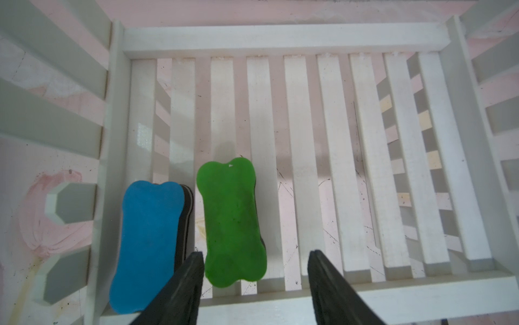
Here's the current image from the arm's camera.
The range from the camera to the white shelf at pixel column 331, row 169 is 14.2 cm.
The blue eraser at pixel column 148, row 244 and the green eraser at pixel column 230, row 222 are 5.1 cm apart.
The width of the green eraser at pixel column 230, row 222 is 3.2 cm.
